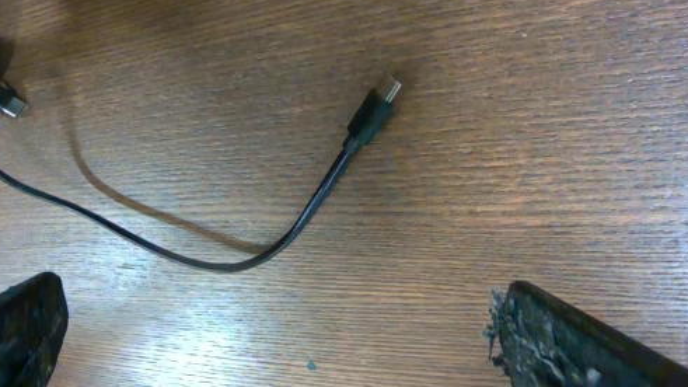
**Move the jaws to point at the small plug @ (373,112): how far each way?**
Right: 0.028 m, then up: 0.015 m.

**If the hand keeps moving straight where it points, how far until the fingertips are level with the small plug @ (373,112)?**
0.068 m.

